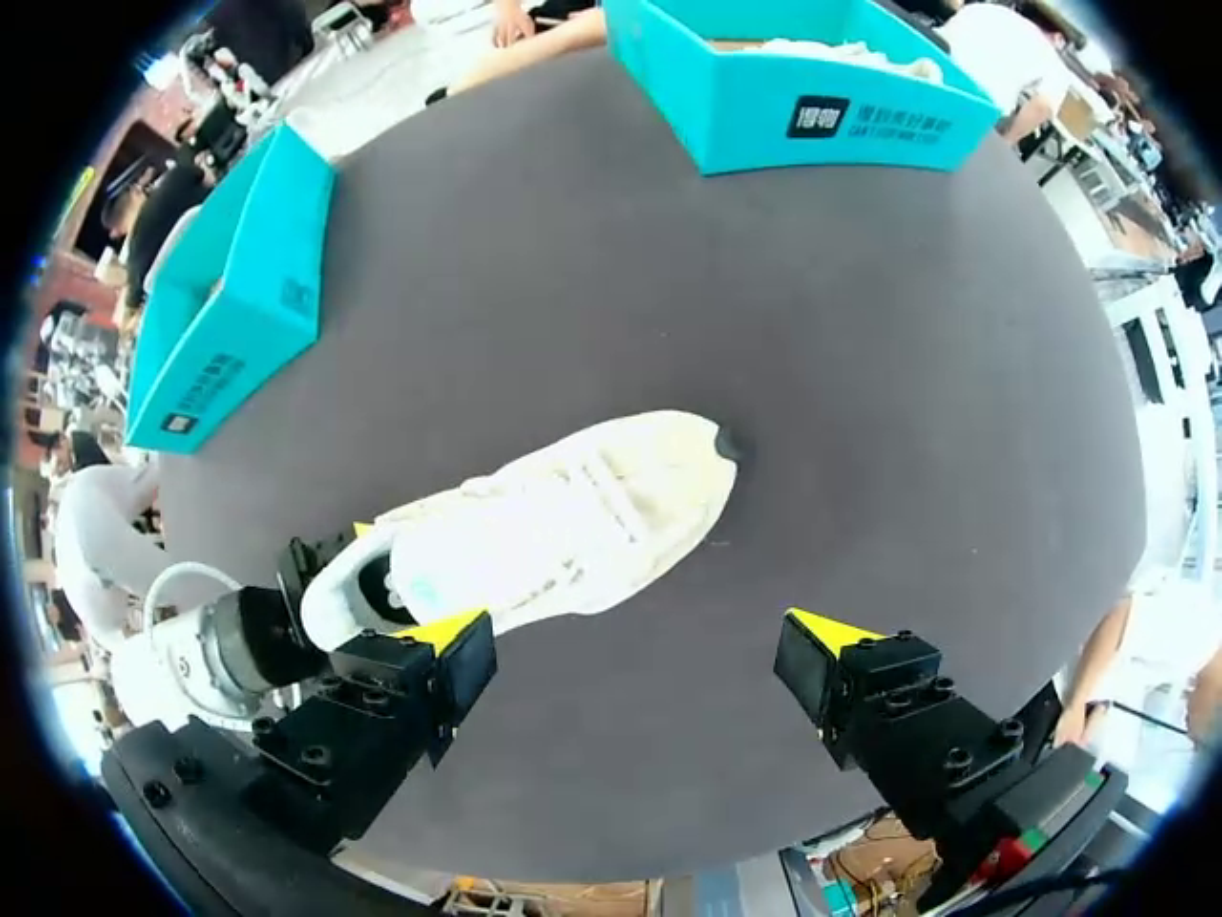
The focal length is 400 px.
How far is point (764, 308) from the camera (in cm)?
28.1
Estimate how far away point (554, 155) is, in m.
0.300
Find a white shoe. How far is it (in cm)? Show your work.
Position in the image: (583, 520)
Opposite edges: (492, 476), (551, 616)
Apparent size = sqrt((551 - 492)^2 + (616 - 476)^2) = 152 px
Actual size: about 7.6 cm
Distance = focal length * actual size / apparent size = 400 * 7.6 / 152 = 20.0 cm
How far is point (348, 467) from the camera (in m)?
0.291
